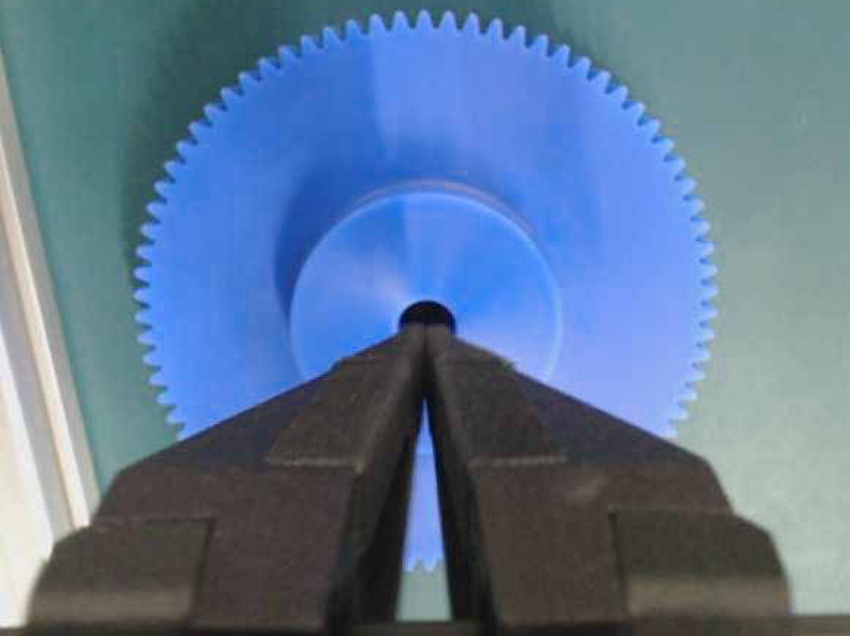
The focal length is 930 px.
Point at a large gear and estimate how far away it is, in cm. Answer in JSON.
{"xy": [438, 151], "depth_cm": 19.7}
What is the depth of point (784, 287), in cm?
22.2
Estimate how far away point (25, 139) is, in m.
0.209
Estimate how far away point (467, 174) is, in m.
0.199
